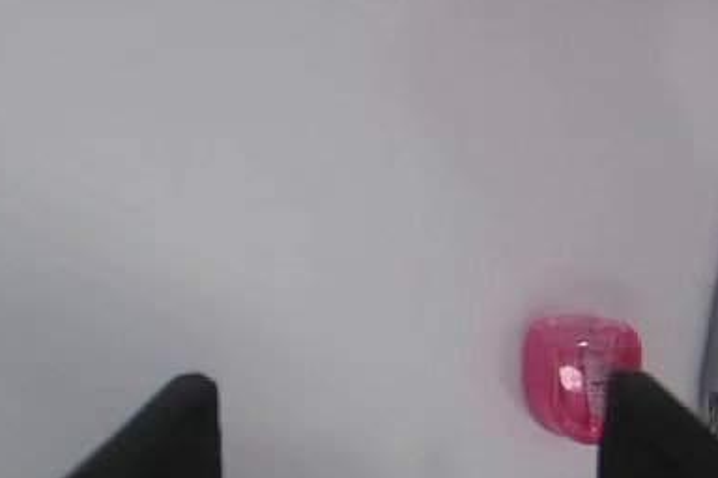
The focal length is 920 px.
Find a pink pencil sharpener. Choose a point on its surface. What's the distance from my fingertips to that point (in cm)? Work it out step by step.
Where the fingertips would meet: at (412, 439), depth ≈ 12.0 cm
Pink pencil sharpener: at (574, 353), depth ≈ 30.0 cm
Ahead = object depth - fingertip depth = 30.0 - 12.0 = 18.0 cm
Right of the fingertips ≈ 5.6 cm
Down from the fingertips ≈ 1.9 cm
Distance = √(ahead² + right² + down²) = √(18.0² + 5.6² + 1.9²) = 18.9 cm
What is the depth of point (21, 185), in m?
0.268
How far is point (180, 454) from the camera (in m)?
0.099
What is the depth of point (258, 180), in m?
0.289
